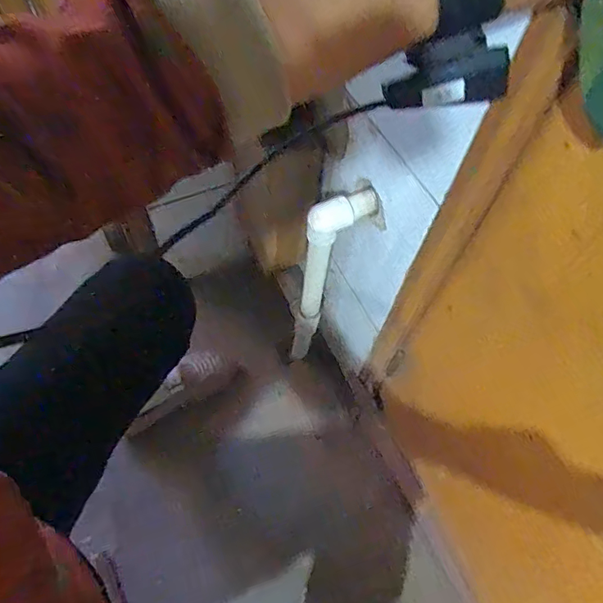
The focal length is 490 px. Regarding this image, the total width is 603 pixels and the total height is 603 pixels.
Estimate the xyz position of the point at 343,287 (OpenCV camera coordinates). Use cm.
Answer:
(7.6, -2.5, 87.6)

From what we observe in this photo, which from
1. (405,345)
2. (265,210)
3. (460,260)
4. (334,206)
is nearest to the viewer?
(460,260)

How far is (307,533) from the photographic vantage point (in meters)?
0.903

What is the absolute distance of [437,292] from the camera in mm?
571

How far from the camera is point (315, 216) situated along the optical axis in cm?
63.1

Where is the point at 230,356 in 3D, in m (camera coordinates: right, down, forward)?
(-0.145, 0.113, 0.994)

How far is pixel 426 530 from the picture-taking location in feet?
2.865

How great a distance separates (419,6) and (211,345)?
2.717 ft

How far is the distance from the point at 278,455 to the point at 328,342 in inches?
9.59

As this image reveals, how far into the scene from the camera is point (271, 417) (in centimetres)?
98.6

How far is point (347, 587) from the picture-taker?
853mm

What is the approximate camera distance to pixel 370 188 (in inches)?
25.04

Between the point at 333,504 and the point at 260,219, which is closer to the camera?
the point at 260,219

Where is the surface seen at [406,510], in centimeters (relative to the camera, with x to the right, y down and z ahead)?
(19.1, 37.8, 89.2)

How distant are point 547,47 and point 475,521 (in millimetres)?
761

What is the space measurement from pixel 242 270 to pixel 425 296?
0.409 meters

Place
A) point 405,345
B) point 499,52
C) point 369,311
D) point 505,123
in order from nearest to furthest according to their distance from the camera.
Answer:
point 499,52 → point 505,123 → point 405,345 → point 369,311

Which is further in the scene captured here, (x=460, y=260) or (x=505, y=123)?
(x=460, y=260)

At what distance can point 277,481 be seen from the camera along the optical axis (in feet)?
3.093

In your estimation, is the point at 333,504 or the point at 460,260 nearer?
the point at 460,260

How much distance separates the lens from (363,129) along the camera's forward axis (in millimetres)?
614

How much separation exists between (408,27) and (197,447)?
2.824 feet

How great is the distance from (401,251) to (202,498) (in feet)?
1.885
